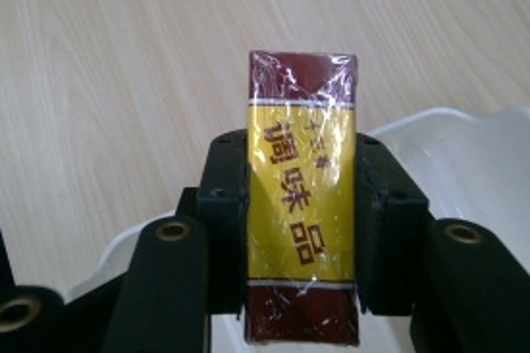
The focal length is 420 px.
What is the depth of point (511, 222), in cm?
24.3
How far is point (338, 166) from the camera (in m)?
0.089
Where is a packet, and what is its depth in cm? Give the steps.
Position in the image: (301, 309)
Edges: (301, 340), (304, 54)
Span in the image = √((304 - 301)² + (340 - 54)²) = 286 px
Actual span ≈ 5.9 cm
Depth = focal length · actual span / span in the image = 420 · 5.9 / 286 = 8.7 cm
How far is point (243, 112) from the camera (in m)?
0.292
